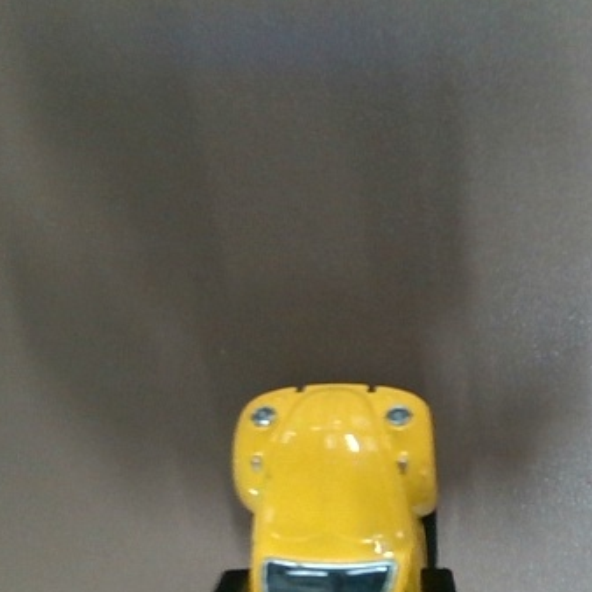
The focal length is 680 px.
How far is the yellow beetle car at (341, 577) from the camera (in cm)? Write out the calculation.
True size ≈ 3.5 cm
Edge pixels: (251, 577), (419, 577)
Apparent size = 419 - 251 = 168 px
Depth = focal length * true size / apparent size = 680 * 3.5 / 168 = 14.2 cm
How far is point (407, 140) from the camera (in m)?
0.16
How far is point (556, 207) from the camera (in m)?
0.15
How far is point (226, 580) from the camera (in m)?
0.15
